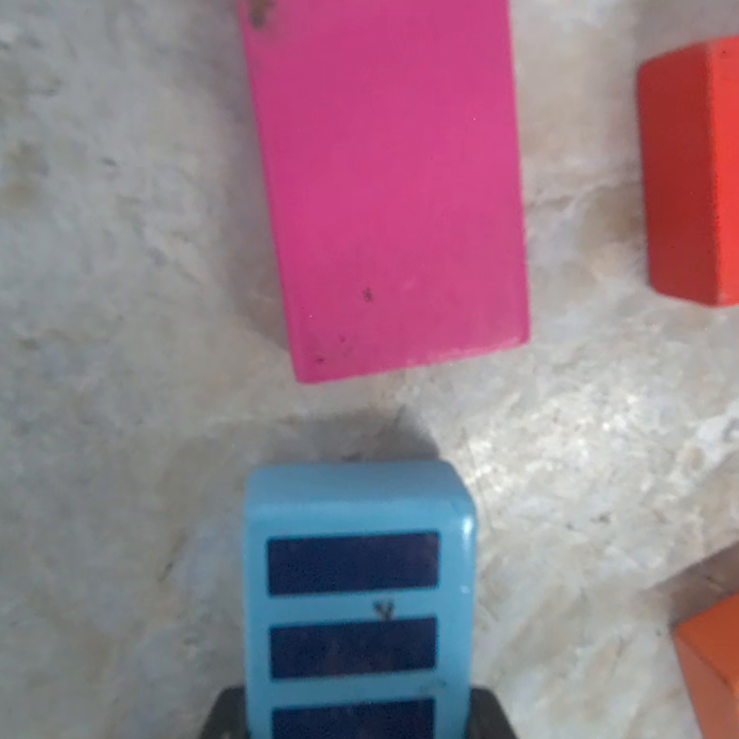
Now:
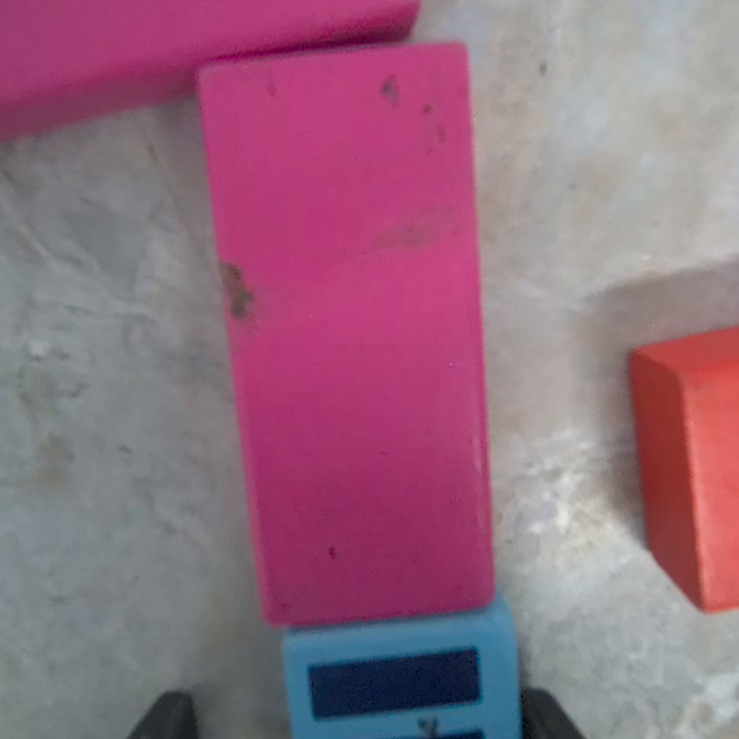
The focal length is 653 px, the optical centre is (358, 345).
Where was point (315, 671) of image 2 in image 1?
moved
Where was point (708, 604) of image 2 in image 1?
[720, 300]
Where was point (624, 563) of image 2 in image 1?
[626, 298]
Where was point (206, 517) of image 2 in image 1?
[201, 244]
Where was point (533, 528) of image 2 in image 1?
[541, 262]
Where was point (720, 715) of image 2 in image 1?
[709, 459]
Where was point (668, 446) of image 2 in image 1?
[684, 141]
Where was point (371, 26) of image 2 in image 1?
out of view
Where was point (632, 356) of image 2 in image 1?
[641, 73]
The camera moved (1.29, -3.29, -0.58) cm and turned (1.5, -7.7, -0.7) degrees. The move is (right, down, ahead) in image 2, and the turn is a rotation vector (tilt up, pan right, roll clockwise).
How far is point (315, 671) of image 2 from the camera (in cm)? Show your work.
Match in image 1: it moved, so can't triangulate
Depth by eye ~ 8.0 cm
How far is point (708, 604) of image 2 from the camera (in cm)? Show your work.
Match in image 1: (720, 300)
Lens distortion: small, but non-square pixels can throw off triangulation
Depth by eye ~ 8.0 cm
